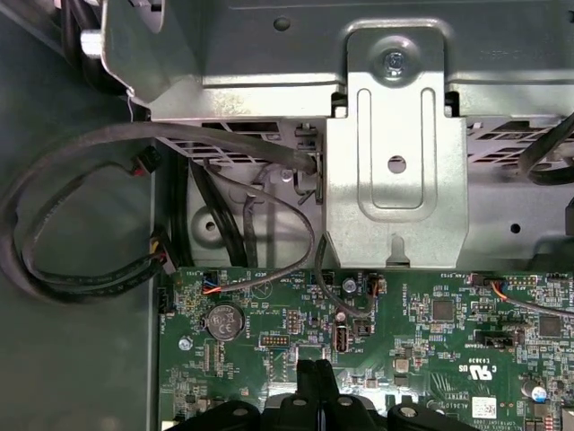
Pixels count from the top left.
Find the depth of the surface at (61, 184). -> 11.8 cm
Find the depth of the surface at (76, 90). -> 13.6 cm
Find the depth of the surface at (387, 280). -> 20.1 cm
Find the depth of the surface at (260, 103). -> 12.8 cm
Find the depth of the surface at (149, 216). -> 19.9 cm
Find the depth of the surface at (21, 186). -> 9.8 cm
